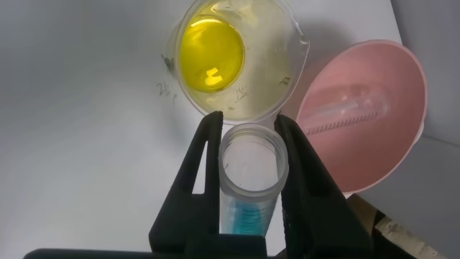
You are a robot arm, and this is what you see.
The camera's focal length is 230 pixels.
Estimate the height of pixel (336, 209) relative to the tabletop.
19.0 cm
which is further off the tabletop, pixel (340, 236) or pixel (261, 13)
Pixel (340, 236)
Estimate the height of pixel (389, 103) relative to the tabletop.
4.4 cm
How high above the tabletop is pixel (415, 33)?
1.8 cm
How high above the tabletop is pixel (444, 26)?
4.7 cm
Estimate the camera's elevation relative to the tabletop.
24.0 cm
